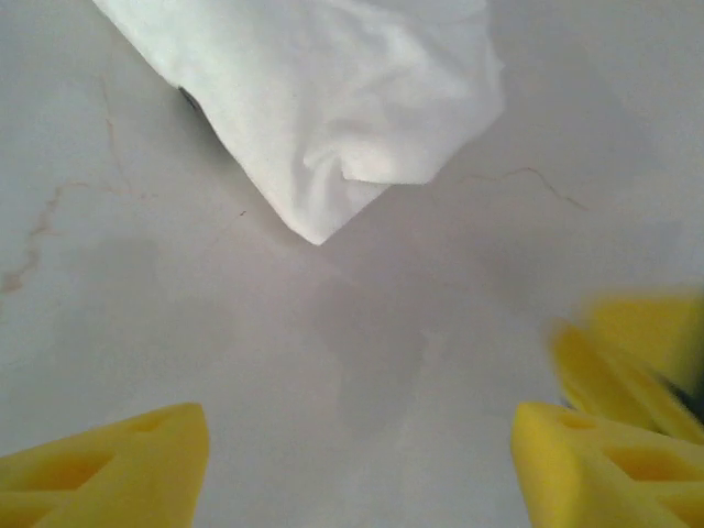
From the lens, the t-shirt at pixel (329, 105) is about 17 centimetres away.
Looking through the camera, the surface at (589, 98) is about 33 centimetres away.
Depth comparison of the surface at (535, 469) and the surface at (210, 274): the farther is the surface at (210, 274).
